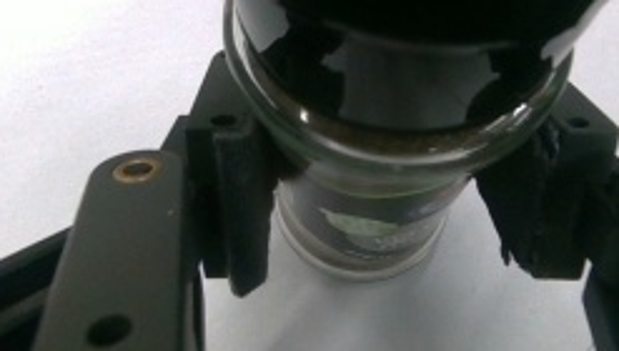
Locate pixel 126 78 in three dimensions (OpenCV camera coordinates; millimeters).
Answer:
(-50, -27, 150)

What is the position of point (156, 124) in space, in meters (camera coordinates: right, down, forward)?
(-0.040, -0.014, 0.145)

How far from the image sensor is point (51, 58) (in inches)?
6.00

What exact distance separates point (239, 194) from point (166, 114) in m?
0.094

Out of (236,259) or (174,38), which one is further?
(174,38)

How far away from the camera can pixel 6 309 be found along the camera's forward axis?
50 mm

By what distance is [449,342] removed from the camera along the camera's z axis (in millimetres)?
123

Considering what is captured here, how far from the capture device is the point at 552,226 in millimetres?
62

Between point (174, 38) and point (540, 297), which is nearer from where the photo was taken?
point (540, 297)

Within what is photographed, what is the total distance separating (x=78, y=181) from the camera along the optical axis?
0.459 ft

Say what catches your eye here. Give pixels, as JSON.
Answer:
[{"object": "small glass jar", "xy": [397, 106]}]

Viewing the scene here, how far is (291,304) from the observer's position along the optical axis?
0.128 m

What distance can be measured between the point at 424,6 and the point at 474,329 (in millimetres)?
107

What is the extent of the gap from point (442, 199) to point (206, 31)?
0.347 ft

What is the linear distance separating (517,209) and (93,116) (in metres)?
0.116

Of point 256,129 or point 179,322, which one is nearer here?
point 179,322

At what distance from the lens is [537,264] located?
6.5cm

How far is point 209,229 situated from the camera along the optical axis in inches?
2.50
